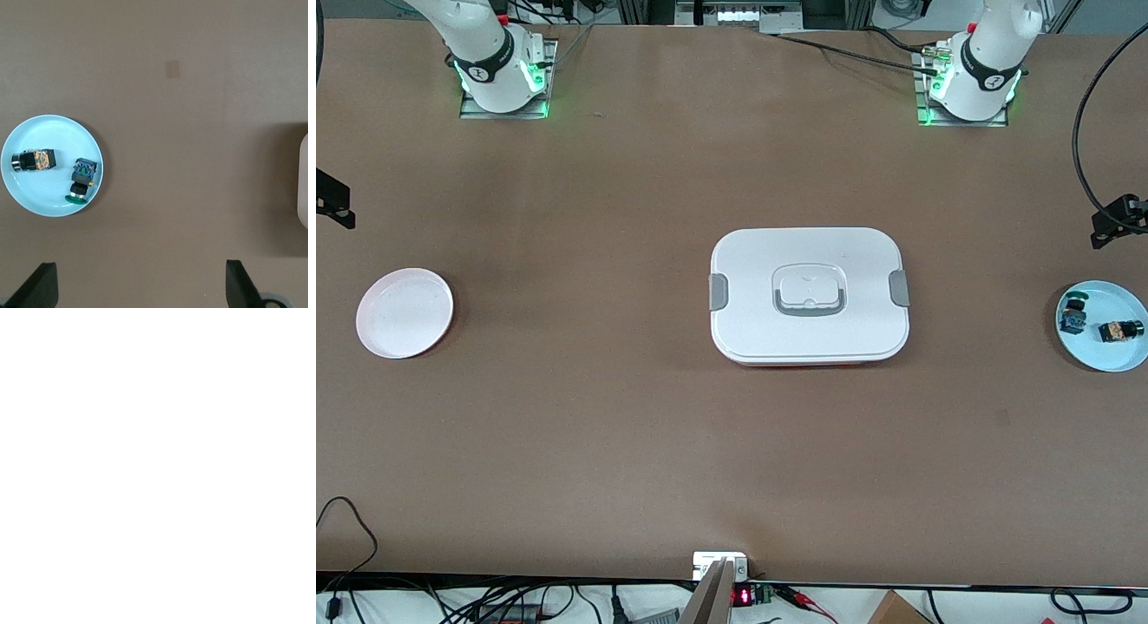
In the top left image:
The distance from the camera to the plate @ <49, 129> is 0.52 m.
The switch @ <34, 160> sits 0.40 m from the gripper's fingertips.
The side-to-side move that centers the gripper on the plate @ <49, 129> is 0.19 m left.
